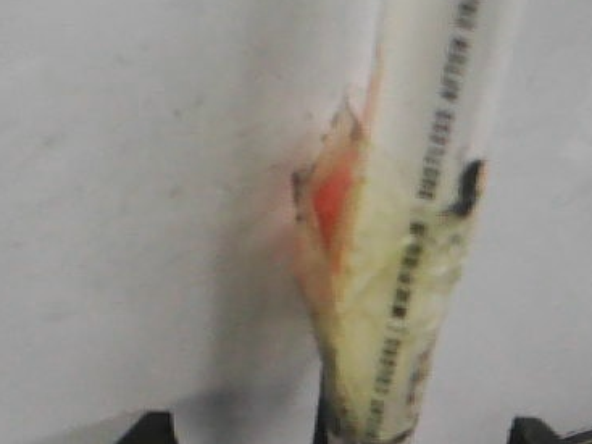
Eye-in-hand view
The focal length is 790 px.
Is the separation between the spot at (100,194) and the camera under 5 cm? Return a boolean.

false

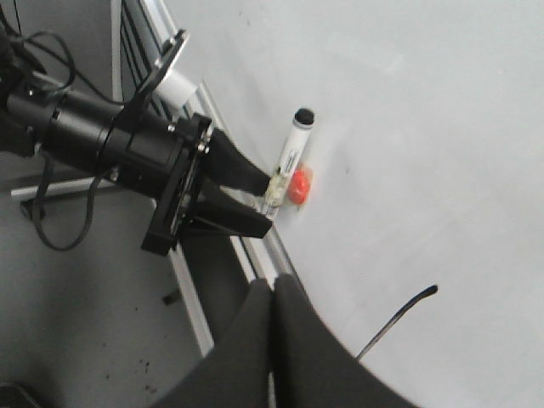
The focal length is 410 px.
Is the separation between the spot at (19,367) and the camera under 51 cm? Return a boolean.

false

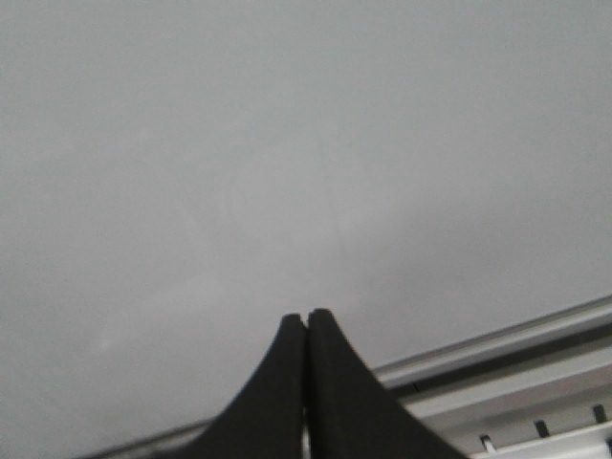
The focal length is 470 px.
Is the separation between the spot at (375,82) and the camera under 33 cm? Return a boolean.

true

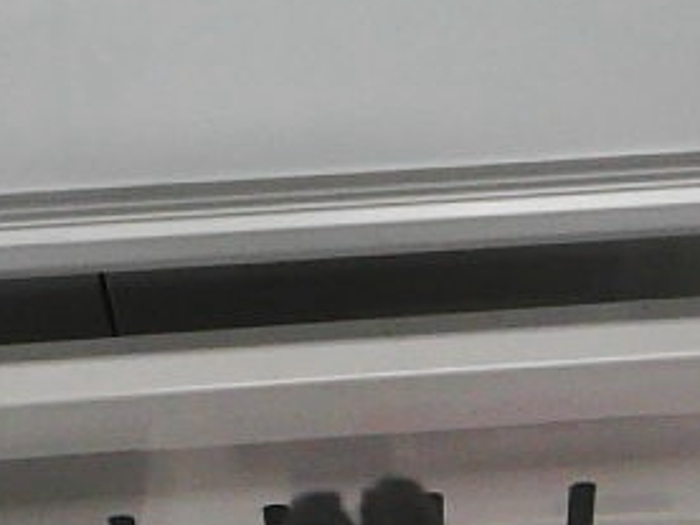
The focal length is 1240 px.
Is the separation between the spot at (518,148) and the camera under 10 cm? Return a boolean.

false

